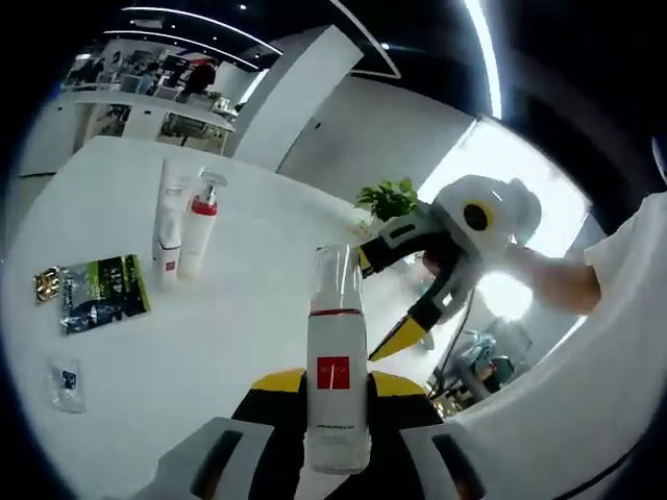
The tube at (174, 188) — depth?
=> ~199 millimeters
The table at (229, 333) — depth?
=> ~280 millimeters
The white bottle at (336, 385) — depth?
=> ~90 millimeters
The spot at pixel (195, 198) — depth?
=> ~236 millimeters
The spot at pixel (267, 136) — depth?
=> ~2266 millimeters
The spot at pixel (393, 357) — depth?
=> ~466 millimeters
